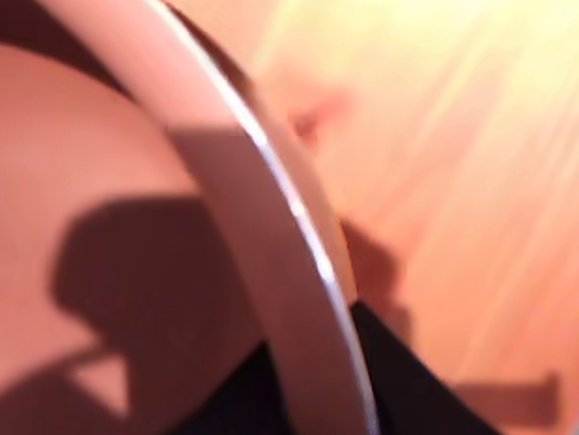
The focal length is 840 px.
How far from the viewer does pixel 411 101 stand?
34.0 cm

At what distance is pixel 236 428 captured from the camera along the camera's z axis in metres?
0.095

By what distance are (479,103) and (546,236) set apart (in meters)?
0.061

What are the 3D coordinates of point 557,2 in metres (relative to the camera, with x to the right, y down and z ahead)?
(0.106, -0.085, 0.328)

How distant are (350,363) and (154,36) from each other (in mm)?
41

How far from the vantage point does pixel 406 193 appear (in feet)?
1.142

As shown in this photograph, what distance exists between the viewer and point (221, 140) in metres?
0.089

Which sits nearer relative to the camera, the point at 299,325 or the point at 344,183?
the point at 299,325

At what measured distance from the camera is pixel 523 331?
358 mm

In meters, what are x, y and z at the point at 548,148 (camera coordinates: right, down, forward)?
(0.104, -0.028, 0.340)

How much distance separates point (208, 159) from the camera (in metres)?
0.091

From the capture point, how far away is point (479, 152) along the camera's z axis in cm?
34.2

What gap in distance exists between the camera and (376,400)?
0.101 metres

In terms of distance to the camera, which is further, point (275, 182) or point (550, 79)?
point (550, 79)

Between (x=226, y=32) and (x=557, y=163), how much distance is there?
5.67 inches

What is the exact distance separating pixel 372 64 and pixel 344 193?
0.178 feet

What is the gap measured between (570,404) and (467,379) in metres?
0.044

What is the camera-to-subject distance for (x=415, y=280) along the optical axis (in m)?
0.357

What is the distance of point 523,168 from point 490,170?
0.013 m

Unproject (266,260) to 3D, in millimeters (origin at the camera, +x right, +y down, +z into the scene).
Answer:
(-3, 5, 93)
